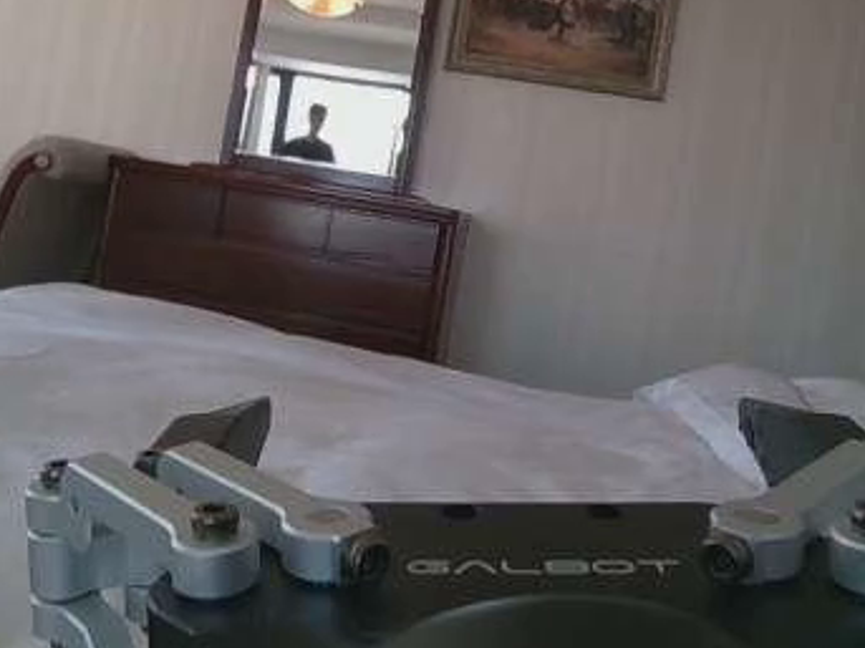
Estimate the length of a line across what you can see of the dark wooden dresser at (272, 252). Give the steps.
True size ≈ 112.8 cm
Edges: (106, 222), (449, 284)
Size in pixels = √((449 − 106)² + (284 − 222)²) = 349 px
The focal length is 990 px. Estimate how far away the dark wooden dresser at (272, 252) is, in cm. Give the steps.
Depth = focal length × true size / size in pixels = 990 × 112.8 / 349 = 320.0 cm
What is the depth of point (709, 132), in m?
3.527
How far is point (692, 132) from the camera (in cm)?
353.2
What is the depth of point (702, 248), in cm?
351.0
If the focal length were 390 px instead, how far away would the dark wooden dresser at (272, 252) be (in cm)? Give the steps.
Depth = focal length × true size / size in pixels = 390 × 112.8 / 349 = 126.1 cm
